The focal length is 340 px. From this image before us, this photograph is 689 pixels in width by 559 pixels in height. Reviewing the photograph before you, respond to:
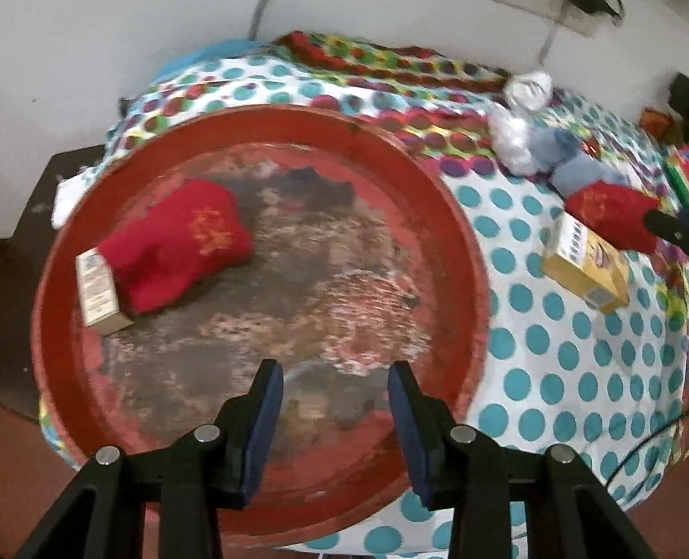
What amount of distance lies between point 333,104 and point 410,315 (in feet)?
0.725

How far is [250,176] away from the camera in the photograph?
27.5 centimetres

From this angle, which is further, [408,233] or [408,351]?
[408,233]

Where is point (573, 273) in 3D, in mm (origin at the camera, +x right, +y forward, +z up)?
(186, 233, 5)

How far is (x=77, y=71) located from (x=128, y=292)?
0.451 m

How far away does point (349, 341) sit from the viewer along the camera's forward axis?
22.2 cm

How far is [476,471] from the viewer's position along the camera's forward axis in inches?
2.50

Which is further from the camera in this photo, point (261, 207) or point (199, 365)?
point (261, 207)

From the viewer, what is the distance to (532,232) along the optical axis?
272 millimetres

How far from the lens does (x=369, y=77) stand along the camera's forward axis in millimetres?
352

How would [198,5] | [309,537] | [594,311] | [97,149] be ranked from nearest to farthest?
[309,537] → [594,311] → [198,5] → [97,149]

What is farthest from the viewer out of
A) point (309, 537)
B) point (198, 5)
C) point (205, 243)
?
point (198, 5)

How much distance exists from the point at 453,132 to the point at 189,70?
1.007ft

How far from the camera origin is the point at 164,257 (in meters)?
0.193

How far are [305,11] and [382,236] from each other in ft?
1.025

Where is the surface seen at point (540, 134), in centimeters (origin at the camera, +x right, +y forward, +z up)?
(19.4, 27.3, 14.2)

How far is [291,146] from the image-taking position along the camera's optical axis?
292 millimetres

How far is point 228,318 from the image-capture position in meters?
0.223

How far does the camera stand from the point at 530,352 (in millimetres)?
226

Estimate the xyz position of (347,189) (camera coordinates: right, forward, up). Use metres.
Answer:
(0.002, 0.274, 0.074)

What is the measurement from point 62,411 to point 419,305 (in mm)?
258

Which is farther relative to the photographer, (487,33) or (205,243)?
(487,33)

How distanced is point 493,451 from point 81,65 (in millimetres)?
637
